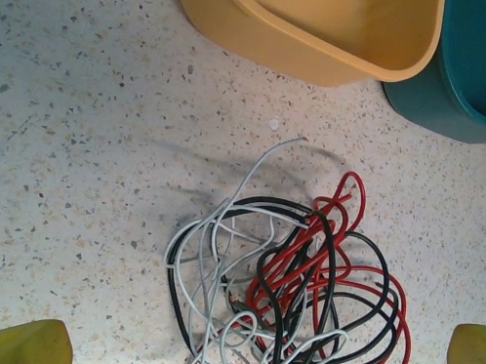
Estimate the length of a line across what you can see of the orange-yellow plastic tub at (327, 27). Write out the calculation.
Actual span: about 14.6 cm
Edges: (197, 27), (440, 27)
Apparent span = 440 - 197 = 243 px
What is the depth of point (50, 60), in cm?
18.5
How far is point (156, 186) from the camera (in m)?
0.21
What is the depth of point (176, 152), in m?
0.22
